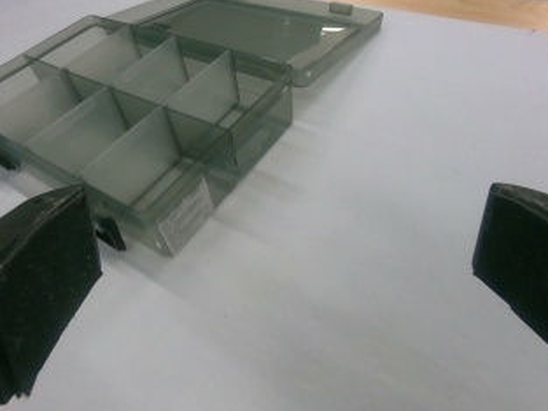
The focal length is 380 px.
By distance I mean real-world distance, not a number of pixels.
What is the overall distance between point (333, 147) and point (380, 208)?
54mm

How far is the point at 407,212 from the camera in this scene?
204 mm

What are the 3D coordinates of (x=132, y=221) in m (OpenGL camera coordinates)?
(-0.067, -0.007, -0.176)

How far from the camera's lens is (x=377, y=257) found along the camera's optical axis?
0.619 feet

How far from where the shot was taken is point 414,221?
0.657 ft

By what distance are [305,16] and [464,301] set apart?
0.912 feet

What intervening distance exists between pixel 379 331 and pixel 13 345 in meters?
0.14

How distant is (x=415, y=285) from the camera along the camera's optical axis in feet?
0.58

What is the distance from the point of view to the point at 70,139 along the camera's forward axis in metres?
0.22

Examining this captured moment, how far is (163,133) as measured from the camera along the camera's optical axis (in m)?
0.22

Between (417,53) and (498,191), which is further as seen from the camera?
(417,53)

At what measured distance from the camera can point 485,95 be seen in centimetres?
25.4

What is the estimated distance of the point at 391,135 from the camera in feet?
0.80

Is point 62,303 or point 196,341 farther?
point 196,341

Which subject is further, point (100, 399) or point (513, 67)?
point (513, 67)

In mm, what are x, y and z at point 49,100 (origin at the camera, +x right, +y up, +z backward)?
(-153, 72, -253)
